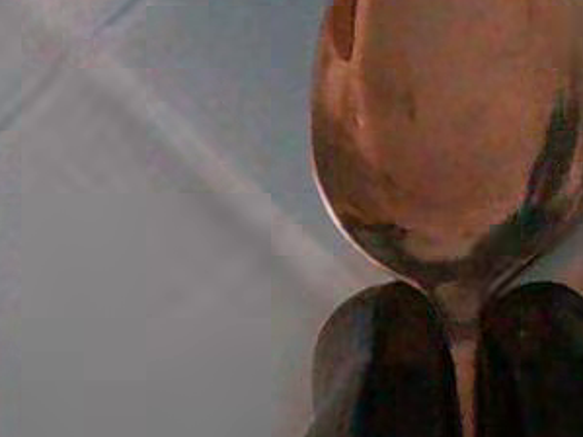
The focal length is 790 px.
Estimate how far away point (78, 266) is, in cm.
12.7
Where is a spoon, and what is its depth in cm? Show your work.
Pixel: (455, 110)
Endpoints: (330, 211), (556, 238)
Apparent size = sqrt((556 - 330)^2 + (238 - 211)^2) = 228 px
True size: about 3.5 cm
Depth = focal length * true size / apparent size = 790 * 3.5 / 228 = 12.1 cm
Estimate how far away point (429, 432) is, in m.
0.070
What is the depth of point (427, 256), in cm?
11.4
